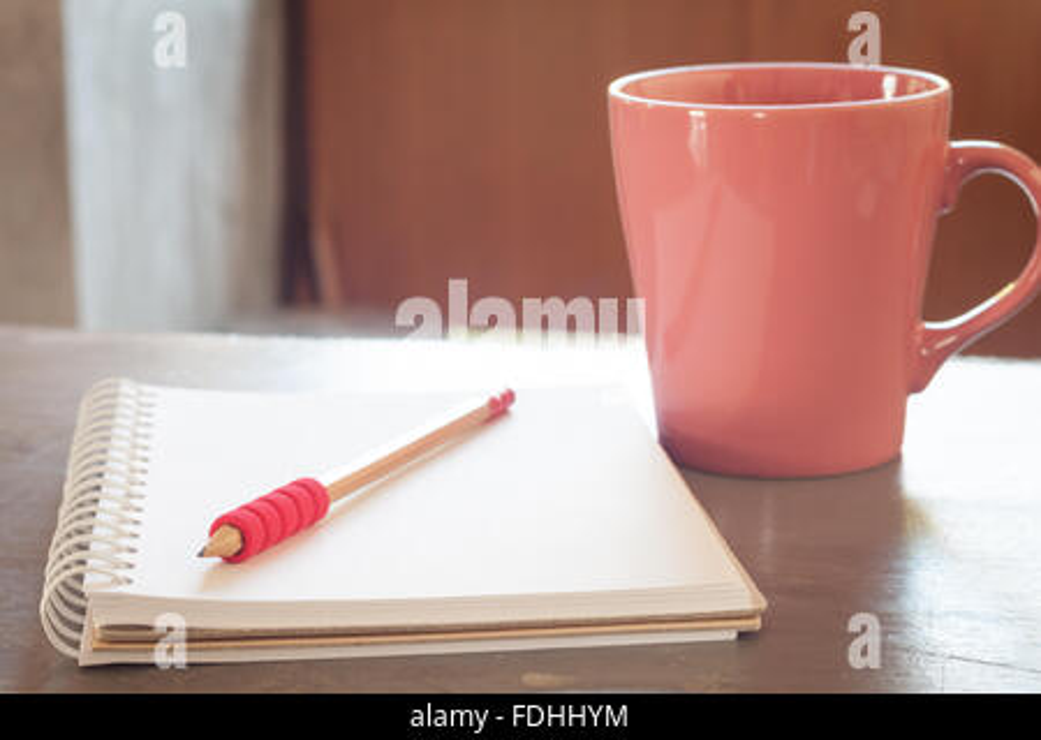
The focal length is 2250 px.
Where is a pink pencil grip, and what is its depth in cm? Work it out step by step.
Position in the image: (276, 516)
Edge pixels: (211, 533), (327, 491)
Size in pixels = sqrt((327 - 211)**2 + (533 - 491)**2) = 123 px
Physical size ~ 2.8 cm
Distance from the camera = focal length * physical size / size in pixels = 2250 * 2.8 / 123 = 51.2 cm
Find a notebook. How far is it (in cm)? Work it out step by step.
Position in the image: (380, 546)
Edge pixels: (61, 519), (727, 546)
Size in pixels = sqrt((727 - 61)**2 + (546 - 519)**2) = 667 px
Physical size ~ 15.3 cm
Distance from the camera = focal length * physical size / size in pixels = 2250 * 15.3 / 667 = 51.6 cm
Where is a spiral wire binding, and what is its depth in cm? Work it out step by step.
Position in the image: (98, 507)
Edge pixels: (63, 653), (128, 382)
Size in pixels = sqrt((128 - 63)**2 + (653 - 382)**2) = 279 px
Physical size ~ 6.7 cm
Distance from the camera = focal length * physical size / size in pixels = 2250 * 6.7 / 279 = 54.0 cm
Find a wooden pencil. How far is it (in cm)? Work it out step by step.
Position in the image: (336, 486)
Edge pixels: (200, 556), (514, 396)
Size in pixels = sqrt((514 - 200)**2 + (556 - 396)**2) = 352 px
Physical size ~ 8.1 cm
Distance from the camera = focal length * physical size / size in pixels = 2250 * 8.1 / 352 = 51.8 cm
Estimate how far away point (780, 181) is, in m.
0.546
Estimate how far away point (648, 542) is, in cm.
51.7
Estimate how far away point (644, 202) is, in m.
0.567
